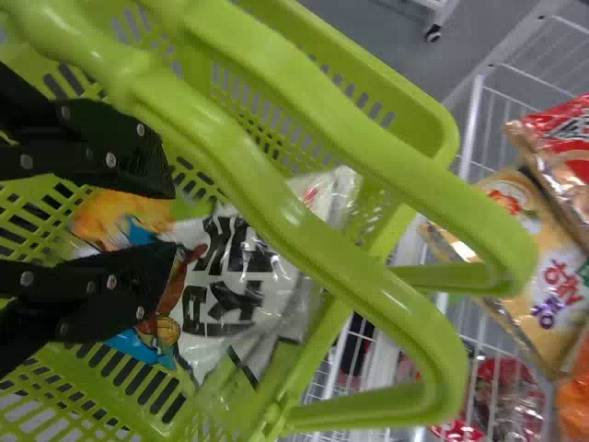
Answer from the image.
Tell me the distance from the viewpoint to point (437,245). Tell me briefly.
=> It's 371 mm away.
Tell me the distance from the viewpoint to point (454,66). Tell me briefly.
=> It's 1072 mm away.
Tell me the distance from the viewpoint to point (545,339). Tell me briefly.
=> It's 333 mm away.
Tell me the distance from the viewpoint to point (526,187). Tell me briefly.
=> It's 366 mm away.
